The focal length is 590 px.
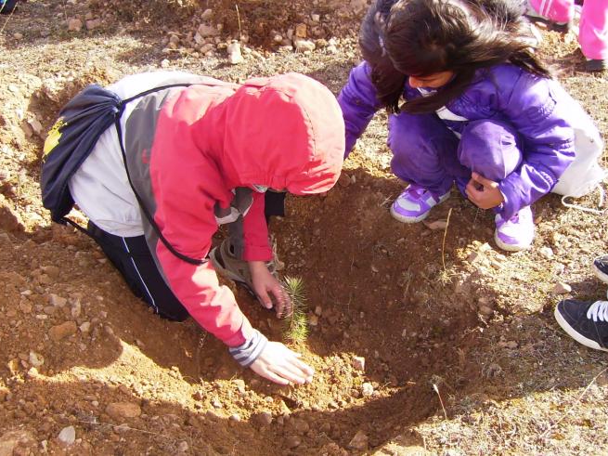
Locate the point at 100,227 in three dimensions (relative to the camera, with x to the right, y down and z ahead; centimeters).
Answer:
(-80, 0, 236)

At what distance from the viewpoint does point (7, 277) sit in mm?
2373

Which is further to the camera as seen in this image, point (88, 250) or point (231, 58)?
point (231, 58)

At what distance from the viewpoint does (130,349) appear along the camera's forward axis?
235cm

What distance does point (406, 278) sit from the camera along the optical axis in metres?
2.73

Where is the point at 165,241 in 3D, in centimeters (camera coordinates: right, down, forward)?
(-46, 4, 199)

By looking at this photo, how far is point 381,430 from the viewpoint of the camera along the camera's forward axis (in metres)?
2.28

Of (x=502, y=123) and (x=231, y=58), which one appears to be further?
(x=231, y=58)

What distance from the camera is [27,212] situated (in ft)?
9.59

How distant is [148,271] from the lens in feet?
8.04

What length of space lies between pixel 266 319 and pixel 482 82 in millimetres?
1400

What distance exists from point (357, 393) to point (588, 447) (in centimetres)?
90

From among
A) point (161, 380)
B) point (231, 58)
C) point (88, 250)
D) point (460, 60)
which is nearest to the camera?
point (460, 60)

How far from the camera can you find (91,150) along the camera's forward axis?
2.20 metres

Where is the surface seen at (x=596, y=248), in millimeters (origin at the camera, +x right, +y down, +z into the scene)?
(1326, 93, 2646)

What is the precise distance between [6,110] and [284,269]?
173 cm

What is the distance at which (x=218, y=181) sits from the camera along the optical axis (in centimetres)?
193

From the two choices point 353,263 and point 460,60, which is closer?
point 460,60

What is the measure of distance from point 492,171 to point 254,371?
127 centimetres

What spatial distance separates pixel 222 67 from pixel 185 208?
2246mm

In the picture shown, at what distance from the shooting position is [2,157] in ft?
10.3

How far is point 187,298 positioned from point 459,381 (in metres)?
1.11

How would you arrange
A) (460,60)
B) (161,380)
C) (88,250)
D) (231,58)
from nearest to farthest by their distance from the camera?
1. (460,60)
2. (161,380)
3. (88,250)
4. (231,58)
